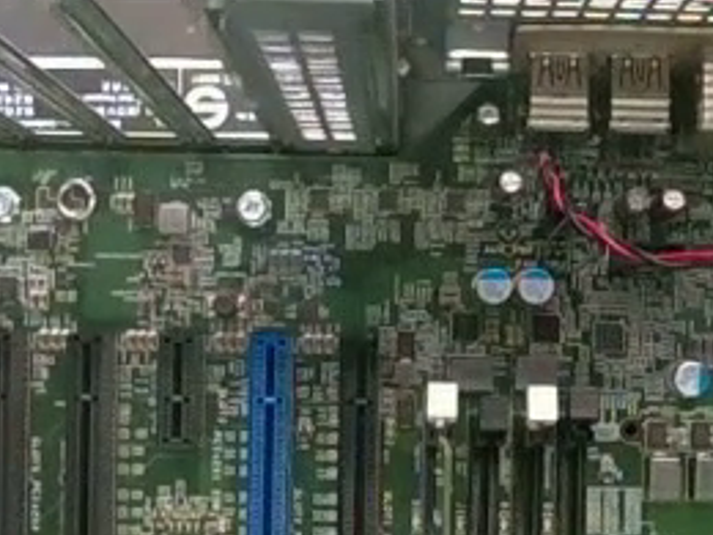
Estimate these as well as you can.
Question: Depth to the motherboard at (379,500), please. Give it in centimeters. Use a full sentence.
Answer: Looking through the camera, the motherboard at (379,500) is about 25.0 centimeters away.

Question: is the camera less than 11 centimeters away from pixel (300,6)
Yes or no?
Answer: no

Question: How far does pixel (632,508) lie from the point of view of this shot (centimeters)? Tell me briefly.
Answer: Looking through the camera, pixel (632,508) is about 24.7 centimeters away.

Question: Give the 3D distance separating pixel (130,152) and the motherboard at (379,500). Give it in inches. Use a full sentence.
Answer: In the real scene, pixel (130,152) and the motherboard at (379,500) are separated by 4.0 inches, point to point.

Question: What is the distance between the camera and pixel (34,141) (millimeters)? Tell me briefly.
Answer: The camera sees pixel (34,141) at a depth of 257 millimeters.

